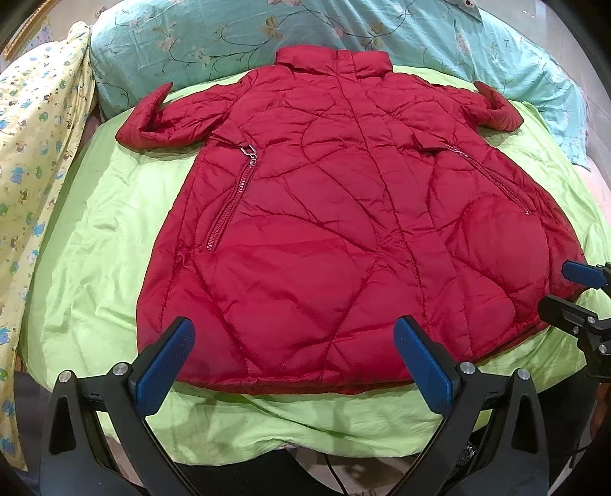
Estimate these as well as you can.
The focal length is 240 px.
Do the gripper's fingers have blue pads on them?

Yes, the gripper's fingers have blue pads.

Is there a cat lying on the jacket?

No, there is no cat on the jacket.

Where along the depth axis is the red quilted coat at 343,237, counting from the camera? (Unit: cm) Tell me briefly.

Roughly 21.4 cm from the viewpoint.

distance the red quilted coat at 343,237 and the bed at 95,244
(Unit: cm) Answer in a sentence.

The distance is about 36.0 cm.

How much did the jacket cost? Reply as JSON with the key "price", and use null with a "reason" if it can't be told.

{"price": null, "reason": "The photo doesn't show what the jacket cost."}

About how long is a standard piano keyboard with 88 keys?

A standard 88-key piano keyboard is a little over 1.2 metres long.

